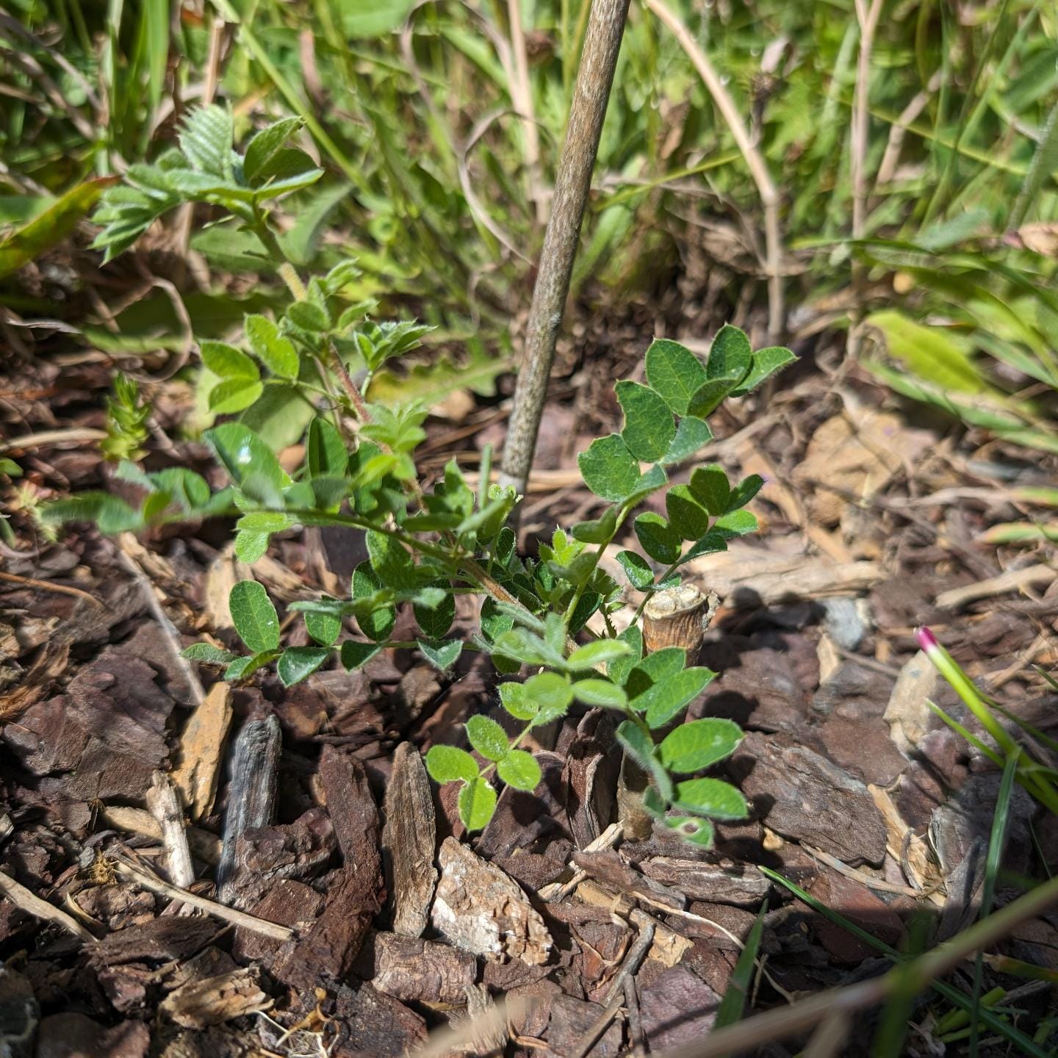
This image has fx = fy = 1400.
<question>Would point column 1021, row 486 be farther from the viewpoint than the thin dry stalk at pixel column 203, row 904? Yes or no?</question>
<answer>yes</answer>
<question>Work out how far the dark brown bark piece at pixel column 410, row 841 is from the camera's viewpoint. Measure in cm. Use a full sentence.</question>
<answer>The dark brown bark piece at pixel column 410, row 841 is at a depth of 43.0 cm.</answer>
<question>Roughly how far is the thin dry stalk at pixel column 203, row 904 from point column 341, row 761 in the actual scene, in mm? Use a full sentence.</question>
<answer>distance from the thin dry stalk at pixel column 203, row 904 to point column 341, row 761 is roughly 65 mm</answer>
